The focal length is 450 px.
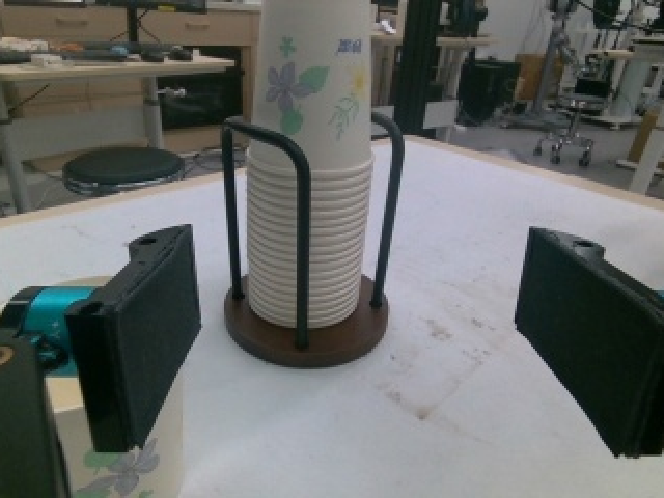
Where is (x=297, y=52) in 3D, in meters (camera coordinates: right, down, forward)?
(-0.016, -0.089, 0.204)

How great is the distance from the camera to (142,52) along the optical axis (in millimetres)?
1512

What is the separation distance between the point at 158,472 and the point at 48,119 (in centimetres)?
183.6

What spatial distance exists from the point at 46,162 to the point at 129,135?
700 millimetres

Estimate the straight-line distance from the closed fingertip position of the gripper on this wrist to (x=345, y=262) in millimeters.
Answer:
148

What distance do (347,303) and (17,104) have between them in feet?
6.22

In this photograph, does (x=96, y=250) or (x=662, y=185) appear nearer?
(x=96, y=250)

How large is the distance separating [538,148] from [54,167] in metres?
3.13

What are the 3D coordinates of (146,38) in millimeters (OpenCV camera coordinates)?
(-975, -1106, 2318)

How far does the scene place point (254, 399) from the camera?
0.23m

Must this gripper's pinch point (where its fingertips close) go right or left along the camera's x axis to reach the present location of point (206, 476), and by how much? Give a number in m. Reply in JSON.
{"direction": "left", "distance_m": 0.061}

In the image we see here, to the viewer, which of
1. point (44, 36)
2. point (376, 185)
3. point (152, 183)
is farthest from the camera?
point (44, 36)

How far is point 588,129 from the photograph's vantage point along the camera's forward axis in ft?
13.62

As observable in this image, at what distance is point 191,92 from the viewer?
8.618 ft

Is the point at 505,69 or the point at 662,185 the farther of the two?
the point at 505,69

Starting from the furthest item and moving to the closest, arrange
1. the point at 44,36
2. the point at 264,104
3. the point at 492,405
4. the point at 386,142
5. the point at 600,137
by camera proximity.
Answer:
the point at 600,137
the point at 44,36
the point at 386,142
the point at 492,405
the point at 264,104

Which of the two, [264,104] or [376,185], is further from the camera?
[376,185]

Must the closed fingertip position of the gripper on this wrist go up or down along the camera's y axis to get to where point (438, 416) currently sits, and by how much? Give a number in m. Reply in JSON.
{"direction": "down", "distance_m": 0.079}

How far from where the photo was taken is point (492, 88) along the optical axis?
4.18 m

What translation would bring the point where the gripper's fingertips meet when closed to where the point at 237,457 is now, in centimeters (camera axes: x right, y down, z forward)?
(-4.9, 8.8, 9.0)

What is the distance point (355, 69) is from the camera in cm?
21.4

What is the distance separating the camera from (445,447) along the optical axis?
0.22 meters

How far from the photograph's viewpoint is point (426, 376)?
0.26m

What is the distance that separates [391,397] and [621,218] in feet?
1.32

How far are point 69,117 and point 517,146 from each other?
117.32 inches

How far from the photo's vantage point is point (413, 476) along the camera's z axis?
0.20 metres

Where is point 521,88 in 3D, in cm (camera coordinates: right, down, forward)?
(197.5, -167.7, 473.6)
